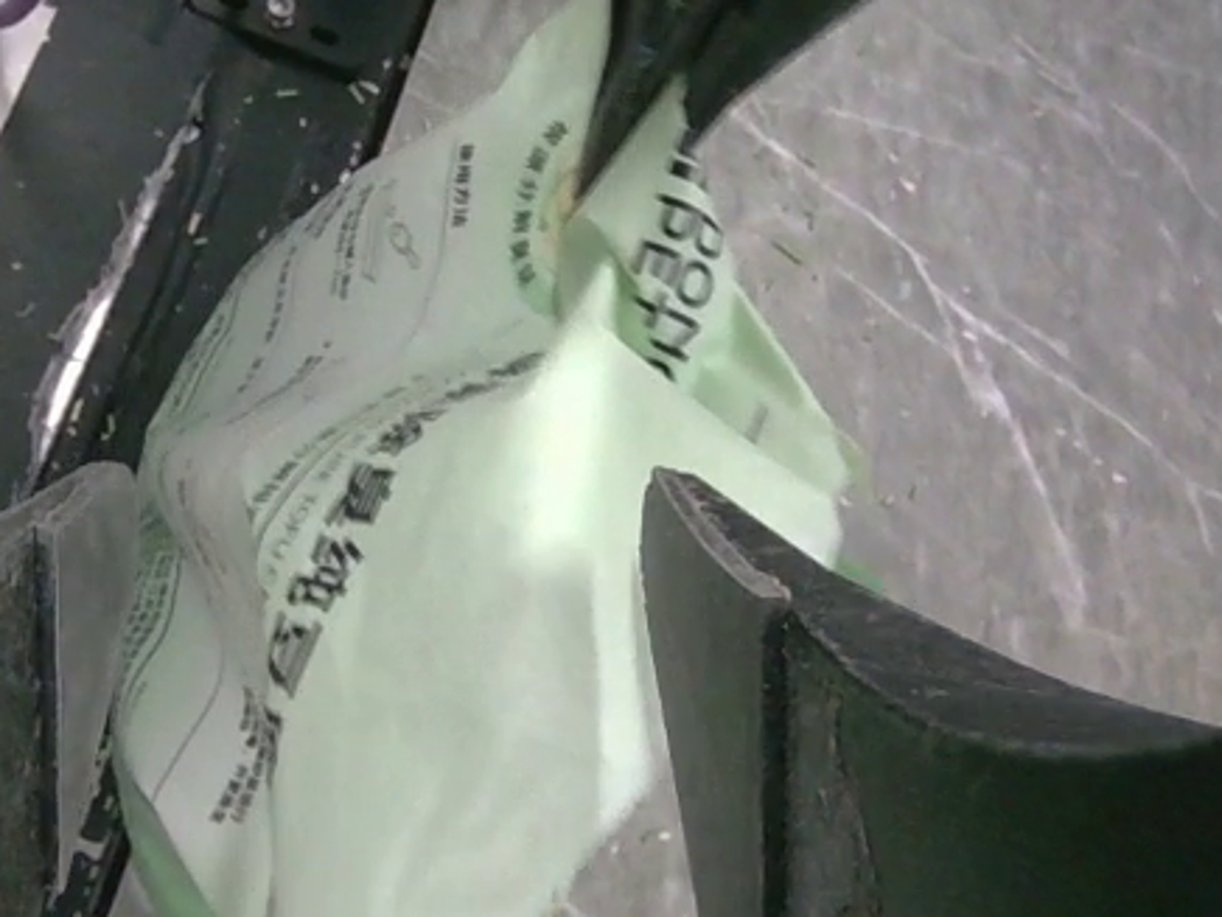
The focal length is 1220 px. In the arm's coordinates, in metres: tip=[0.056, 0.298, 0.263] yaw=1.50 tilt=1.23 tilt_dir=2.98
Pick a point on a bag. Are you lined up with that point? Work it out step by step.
Bag: pixel (407, 323)
Where the gripper would land, going straight down: (341, 546)
Error right in the image: about 0.025 m
Error up in the image: about 0.061 m
Image right, in the arm's axes = (cos(yaw), sin(yaw)) = (cos(1.50), sin(1.50)) = (0.071, 0.997)
Image up, in the arm's axes = (-sin(yaw), cos(yaw)) = (-0.997, 0.071)
Move = error right * image right + error up * image up = 0.025 * (0.071, 0.997) + 0.061 * (-0.997, 0.071) = (-0.059, 0.029) m
New position = tip + move = (0.056, 0.298) + (-0.059, 0.029) = (-0.003, 0.327) m
Length of the move = sqrt((-0.059)^2 + 0.029^2) = 0.066 m
Lined up (within 0.02 m)? 0.066 >= 0.02, so no
